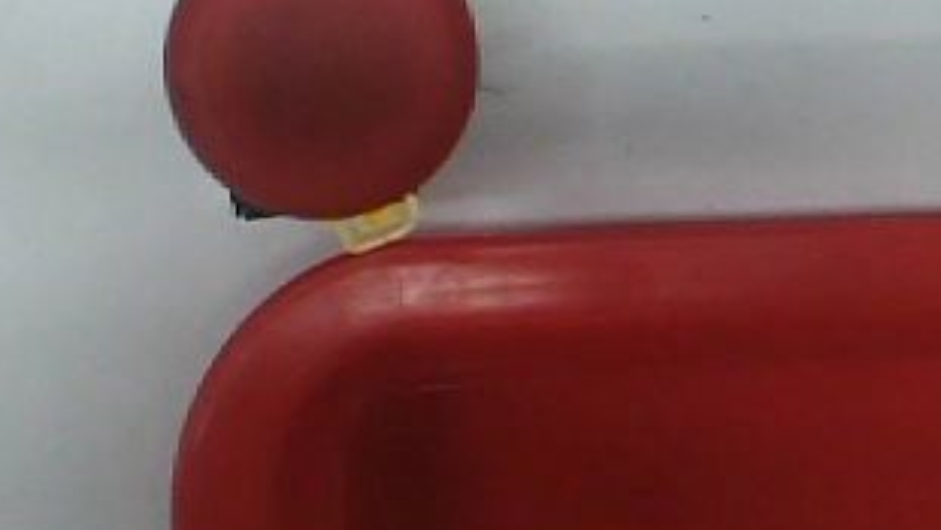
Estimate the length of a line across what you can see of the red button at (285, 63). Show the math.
True span ~ 3.8 cm
Opposite edges: (164, 63), (476, 63)
Span in the image = 476 - 164 = 312 px
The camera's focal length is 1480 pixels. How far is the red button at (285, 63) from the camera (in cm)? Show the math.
Distance from the camera = focal length * true span / span in the image = 1480 * 3.8 / 312 = 18.0 cm
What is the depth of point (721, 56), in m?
0.262
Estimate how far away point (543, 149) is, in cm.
25.6
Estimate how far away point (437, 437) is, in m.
0.248
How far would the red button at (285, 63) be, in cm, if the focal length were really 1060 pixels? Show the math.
Distance from the camera = focal length * true span / span in the image = 1060 * 3.8 / 312 = 12.9 cm
